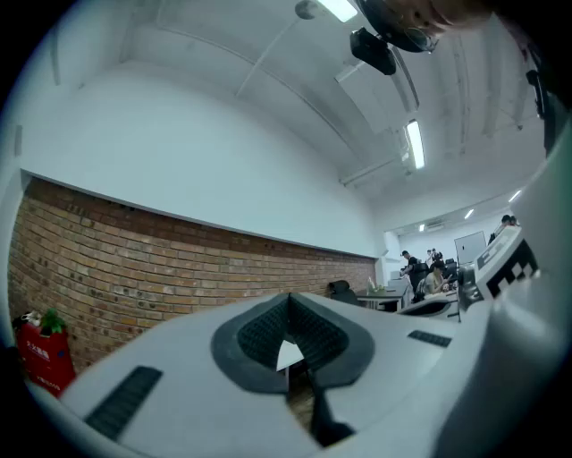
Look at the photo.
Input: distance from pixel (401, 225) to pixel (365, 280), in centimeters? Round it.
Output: 171
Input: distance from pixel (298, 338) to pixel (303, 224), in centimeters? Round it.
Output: 129
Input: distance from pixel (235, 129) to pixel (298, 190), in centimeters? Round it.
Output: 90
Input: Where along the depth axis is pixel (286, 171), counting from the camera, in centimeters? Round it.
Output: 141
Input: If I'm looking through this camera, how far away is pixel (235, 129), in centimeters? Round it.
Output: 108
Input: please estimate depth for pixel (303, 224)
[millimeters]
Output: 1369
